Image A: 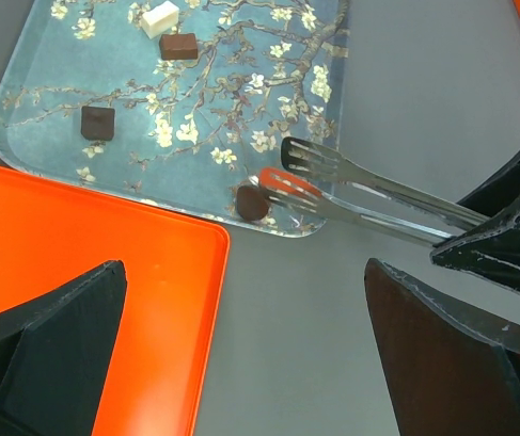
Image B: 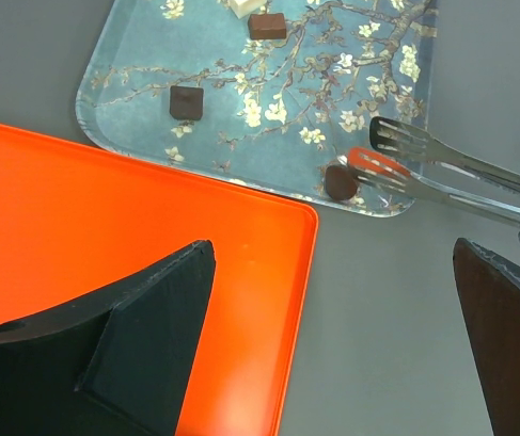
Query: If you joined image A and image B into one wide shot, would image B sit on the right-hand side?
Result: no
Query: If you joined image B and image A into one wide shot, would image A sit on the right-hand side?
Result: yes
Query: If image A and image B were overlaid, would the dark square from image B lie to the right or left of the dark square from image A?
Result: right
